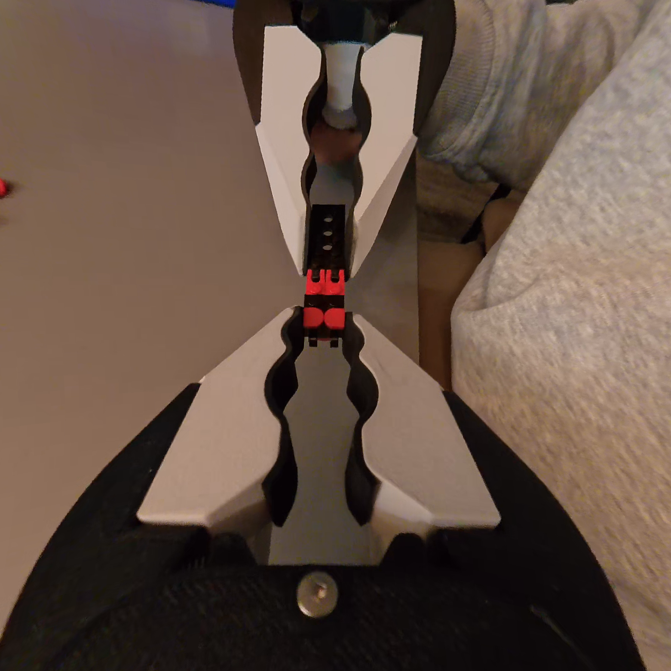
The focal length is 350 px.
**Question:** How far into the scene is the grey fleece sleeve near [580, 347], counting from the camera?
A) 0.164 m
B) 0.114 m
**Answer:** A) 0.164 m

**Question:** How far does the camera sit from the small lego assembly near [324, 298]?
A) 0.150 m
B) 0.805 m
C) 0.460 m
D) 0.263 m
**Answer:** A) 0.150 m

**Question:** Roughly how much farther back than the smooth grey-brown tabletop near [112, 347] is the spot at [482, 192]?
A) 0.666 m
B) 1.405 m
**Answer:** B) 1.405 m

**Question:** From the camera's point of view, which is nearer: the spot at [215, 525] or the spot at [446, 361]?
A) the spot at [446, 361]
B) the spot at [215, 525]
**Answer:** B) the spot at [215, 525]

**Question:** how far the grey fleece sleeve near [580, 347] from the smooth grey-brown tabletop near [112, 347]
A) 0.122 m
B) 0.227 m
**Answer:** B) 0.227 m

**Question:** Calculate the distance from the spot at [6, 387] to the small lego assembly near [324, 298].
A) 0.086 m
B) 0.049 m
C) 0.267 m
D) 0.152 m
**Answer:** D) 0.152 m

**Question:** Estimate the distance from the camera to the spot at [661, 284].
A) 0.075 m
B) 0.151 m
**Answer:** B) 0.151 m

